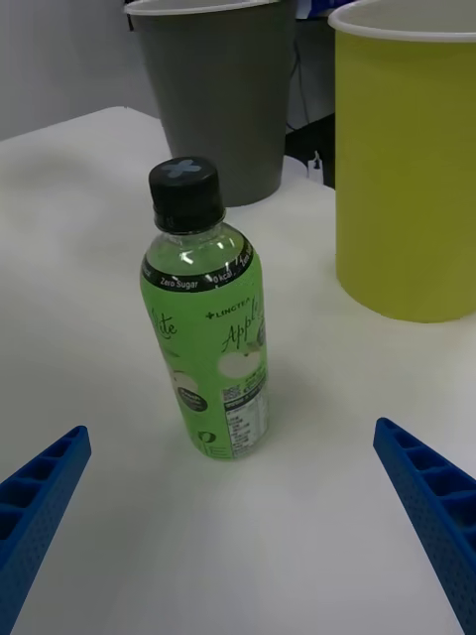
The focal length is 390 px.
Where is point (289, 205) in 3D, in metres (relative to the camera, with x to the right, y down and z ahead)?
(0.077, -0.160, 0.543)

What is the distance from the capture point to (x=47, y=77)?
154.3 centimetres

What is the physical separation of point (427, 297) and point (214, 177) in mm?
260

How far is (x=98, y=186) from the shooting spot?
25.40 inches

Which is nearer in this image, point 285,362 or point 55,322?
point 285,362

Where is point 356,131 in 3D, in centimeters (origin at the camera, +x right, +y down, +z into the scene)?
(9.1, -14.1, 28.8)

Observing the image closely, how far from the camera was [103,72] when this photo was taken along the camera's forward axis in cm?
167.4

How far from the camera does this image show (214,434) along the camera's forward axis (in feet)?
0.845

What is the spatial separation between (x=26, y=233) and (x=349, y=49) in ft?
1.579

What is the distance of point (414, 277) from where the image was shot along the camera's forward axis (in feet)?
1.095

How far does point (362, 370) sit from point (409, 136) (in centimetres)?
18.3

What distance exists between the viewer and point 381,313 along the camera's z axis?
0.379 meters

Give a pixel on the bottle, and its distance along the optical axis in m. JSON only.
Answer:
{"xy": [207, 327], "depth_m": 0.187}

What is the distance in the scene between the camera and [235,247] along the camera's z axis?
0.183 meters

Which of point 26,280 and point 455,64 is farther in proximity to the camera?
point 26,280

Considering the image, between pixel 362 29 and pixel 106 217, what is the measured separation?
0.424 m

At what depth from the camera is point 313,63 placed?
243.3cm

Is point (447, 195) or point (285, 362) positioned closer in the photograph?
point (447, 195)
